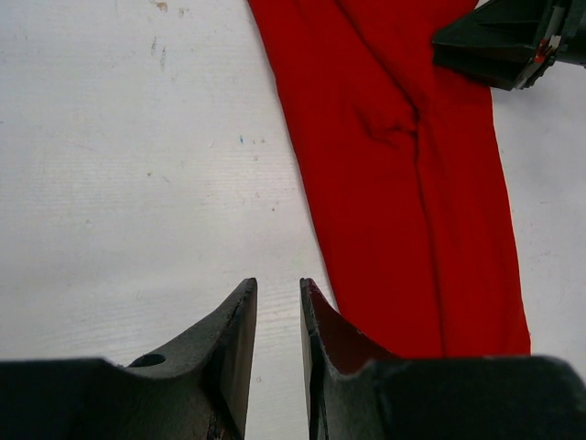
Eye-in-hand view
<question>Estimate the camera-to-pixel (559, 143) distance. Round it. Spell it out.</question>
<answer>forty-one centimetres</answer>
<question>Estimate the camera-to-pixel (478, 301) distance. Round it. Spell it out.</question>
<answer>thirty-seven centimetres</answer>
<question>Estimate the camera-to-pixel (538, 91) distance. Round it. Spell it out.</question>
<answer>forty centimetres</answer>
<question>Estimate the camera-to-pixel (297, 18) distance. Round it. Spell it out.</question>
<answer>thirty centimetres</answer>
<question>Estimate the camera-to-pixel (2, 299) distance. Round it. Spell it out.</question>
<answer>twenty-four centimetres</answer>
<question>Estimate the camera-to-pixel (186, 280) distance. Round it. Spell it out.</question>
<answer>twenty-eight centimetres</answer>
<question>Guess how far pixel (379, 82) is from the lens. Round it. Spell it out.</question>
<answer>thirty-three centimetres</answer>
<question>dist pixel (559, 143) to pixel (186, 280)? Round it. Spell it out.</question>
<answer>forty-four centimetres</answer>
